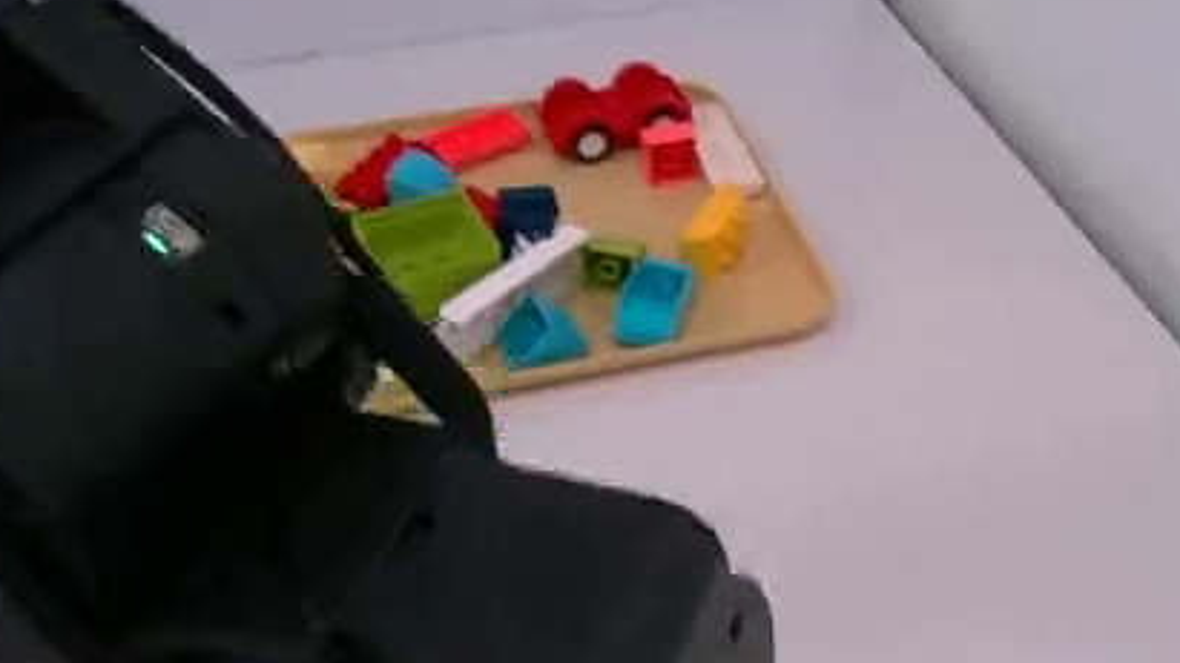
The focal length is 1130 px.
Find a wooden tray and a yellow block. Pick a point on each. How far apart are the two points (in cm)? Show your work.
Wooden tray: pixel (773, 299), depth ≈ 64.4 cm
Yellow block: pixel (716, 236), depth ≈ 63.6 cm
Gap in the image plane ≈ 4.7 cm
Depth gap = 64.4 - 63.6 = 0.8 cm
Straight-line distance = sqrt(gap in the image plane^2 + depth gap^2) = sqrt(4.7^2 + 0.8^2) = 4.8 cm
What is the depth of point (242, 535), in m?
0.187
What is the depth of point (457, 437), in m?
0.200
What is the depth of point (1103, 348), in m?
0.631
